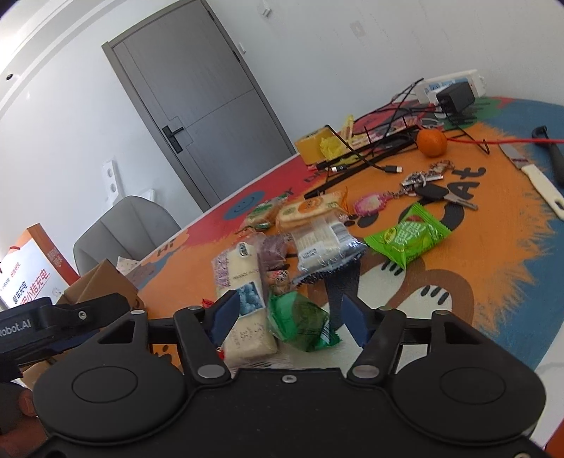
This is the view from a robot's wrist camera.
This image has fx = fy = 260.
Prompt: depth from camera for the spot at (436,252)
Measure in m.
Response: 0.189

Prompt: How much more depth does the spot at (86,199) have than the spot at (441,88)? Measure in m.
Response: 1.240

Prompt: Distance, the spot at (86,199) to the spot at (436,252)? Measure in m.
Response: 2.246

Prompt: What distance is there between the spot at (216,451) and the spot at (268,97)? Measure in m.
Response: 2.042

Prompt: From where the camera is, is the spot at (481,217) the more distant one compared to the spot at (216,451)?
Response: yes

